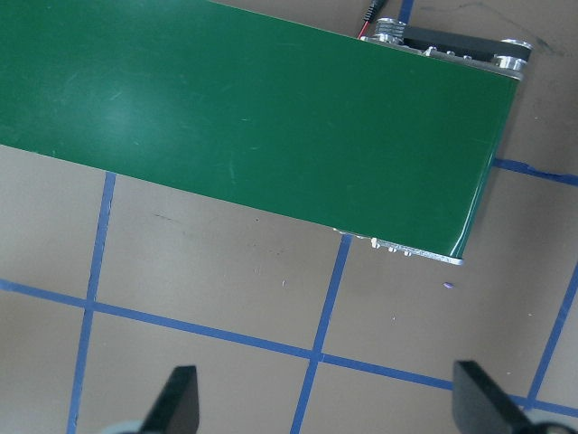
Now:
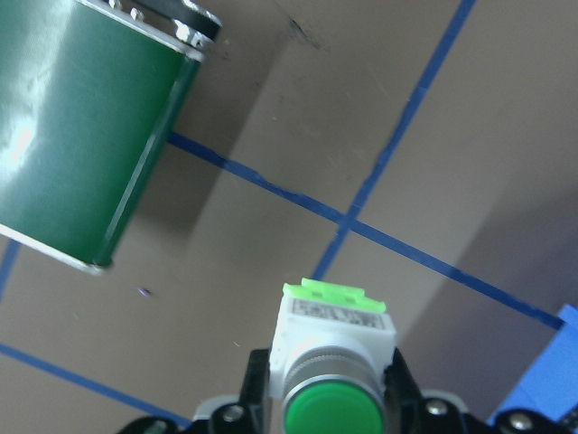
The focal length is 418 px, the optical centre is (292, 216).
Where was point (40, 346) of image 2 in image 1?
[365, 351]
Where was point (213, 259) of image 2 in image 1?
[501, 244]
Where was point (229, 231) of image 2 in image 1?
[512, 218]
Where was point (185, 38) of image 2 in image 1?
[507, 65]
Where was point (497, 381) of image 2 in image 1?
out of view
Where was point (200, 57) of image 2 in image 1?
[519, 76]
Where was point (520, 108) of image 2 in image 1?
out of view
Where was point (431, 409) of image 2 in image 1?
on the gripper
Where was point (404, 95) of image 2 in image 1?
out of view
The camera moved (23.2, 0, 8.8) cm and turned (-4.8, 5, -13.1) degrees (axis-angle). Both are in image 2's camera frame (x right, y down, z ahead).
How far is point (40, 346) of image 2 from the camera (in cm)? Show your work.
Match in image 1: (365, 351)
Lens distortion: small
Without the rotation = (365, 351) rotated by (4.8, -5, 13.1) degrees = (299, 321)
Disparity in x = 299 - 40 = 259 px
Pixels from centre = 299 - 292 = 7 px
Depth = (focal length × move right - pixels from centre × move ahead) / disparity = (418 × 23.2 - 7 × 8.8) / 259 = (9697.6 - 61.6) / 259 = 9636 / 259 = 37.2 cm
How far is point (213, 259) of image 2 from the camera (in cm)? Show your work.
Match in image 1: (501, 244)
Lens distortion: small
Without the rotation = (501, 244) rotated by (4.8, -5, 13.1) degrees = (449, 249)
Disparity in x = 449 - 213 = 236 px
Pixels from centre = 449 - 292 = 157 px
Depth = (focal length × move right - pixels from centre × move ahead) / disparity = (418 × 23.2 - 157 × 8.8) / 236 = (9697.6 - 1381.6) / 236 = 8316 / 236 = 35.2 cm
